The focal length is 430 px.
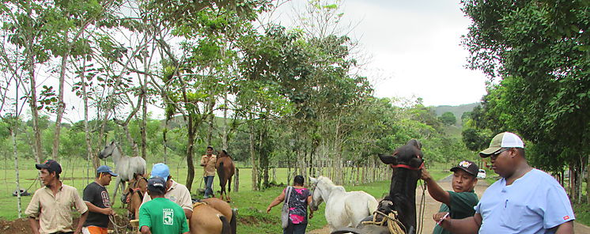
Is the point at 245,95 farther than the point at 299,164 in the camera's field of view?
No

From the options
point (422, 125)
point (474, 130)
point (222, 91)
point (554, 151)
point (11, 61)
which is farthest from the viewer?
point (422, 125)

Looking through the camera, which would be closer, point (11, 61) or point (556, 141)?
point (11, 61)

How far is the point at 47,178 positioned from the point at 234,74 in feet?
31.8

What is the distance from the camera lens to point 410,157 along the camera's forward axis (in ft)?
10.9

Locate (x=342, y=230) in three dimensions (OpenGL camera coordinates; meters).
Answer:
(0.36, -0.87, -3.31)

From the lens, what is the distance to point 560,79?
10766mm

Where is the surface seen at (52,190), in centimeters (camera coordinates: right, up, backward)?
(-272, -83, -487)

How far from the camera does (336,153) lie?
27.1 m

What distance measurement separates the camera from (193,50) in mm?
11367

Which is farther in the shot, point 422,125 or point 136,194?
point 422,125

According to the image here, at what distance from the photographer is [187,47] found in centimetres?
1215

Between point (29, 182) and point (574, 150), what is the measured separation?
2558 centimetres

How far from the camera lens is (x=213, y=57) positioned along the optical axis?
10961 millimetres

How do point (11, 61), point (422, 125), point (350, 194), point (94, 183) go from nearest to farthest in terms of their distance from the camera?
point (94, 183)
point (350, 194)
point (11, 61)
point (422, 125)

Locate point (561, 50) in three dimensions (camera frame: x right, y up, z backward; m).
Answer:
(6.22, 1.56, -10.16)

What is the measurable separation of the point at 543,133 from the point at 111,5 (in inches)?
564

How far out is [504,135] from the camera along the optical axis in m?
2.74

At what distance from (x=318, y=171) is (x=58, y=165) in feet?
70.1

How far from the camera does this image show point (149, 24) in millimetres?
11000

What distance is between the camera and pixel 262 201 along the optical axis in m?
15.7

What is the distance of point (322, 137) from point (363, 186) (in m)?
6.38

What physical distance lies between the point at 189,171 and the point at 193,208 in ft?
26.8
